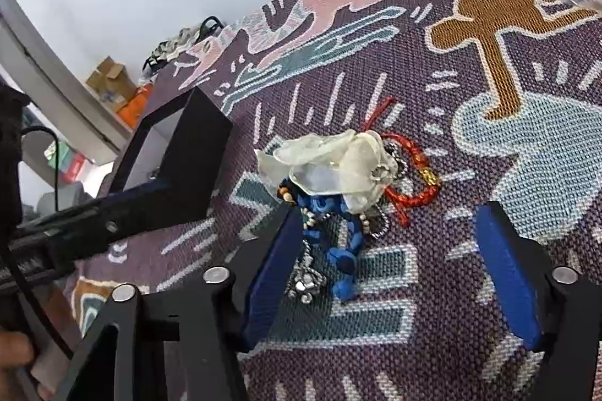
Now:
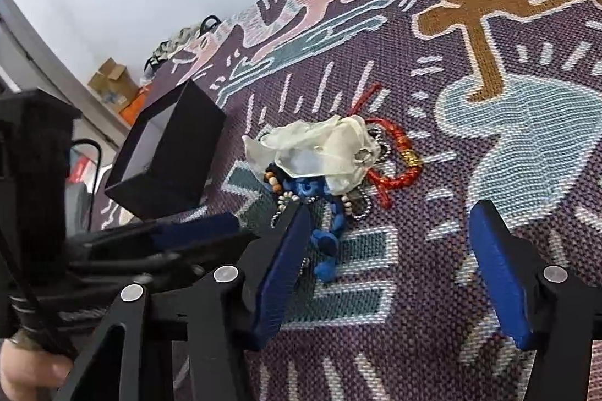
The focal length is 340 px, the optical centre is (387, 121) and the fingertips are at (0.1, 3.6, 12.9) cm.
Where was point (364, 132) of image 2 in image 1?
[381, 148]
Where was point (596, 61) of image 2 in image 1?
out of view
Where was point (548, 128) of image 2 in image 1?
[566, 148]
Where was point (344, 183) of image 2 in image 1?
[362, 202]
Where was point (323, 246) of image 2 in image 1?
[341, 265]
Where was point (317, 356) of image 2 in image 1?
[336, 374]
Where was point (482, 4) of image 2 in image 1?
[496, 18]
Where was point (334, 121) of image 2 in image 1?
[349, 136]
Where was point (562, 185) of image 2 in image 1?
[580, 205]
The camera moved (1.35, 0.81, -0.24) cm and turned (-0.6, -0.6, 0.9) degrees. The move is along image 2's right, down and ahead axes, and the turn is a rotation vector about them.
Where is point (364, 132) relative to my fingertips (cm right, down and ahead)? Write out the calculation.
Match in image 1: (381, 148)
Lens distortion: small
Corrected for the turn = (381, 148) rotated by (0.6, 0.6, -0.9) degrees = (385, 144)
Parallax in x = 385 - 364 = 21 px
Pixels from centre = 385 - 387 = -2 px
Depth = (focal length * move right - pixels from centre * move ahead) / parallax = (340 * 1.35 - (-2) * (-0.24)) / 21 = (459 - 0.48) / 21 = 458.52 / 21 = 21.8 cm
Right of the camera = (x - centre x) * depth / focal length = (364 - 387) * 21.8 / 340 = -1.5 cm
Down from the camera = (y - centre y) * depth / focal length = (132 - 121) * 21.8 / 340 = 0.7 cm
Offset = (right, down, depth) - fingertips = (-1.5, 0.7, 21.8) - (0.1, 3.6, 12.9) = (-1.6, -2.9, 8.9) cm
Would the fingertips close on that exact spot? no
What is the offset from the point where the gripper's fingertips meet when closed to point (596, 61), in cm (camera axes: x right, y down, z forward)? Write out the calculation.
Match in image 1: out of view, so can't triangulate
Estimated depth: about 19.0 cm
Right of the camera: about 13.7 cm
Down from the camera: about -3.9 cm
Offset = (right, down, depth) - fingertips = (13.7, -3.9, 19.0) - (0.1, 3.6, 12.9) = (13.6, -7.5, 6.1) cm
Would the fingertips close on that exact spot? no
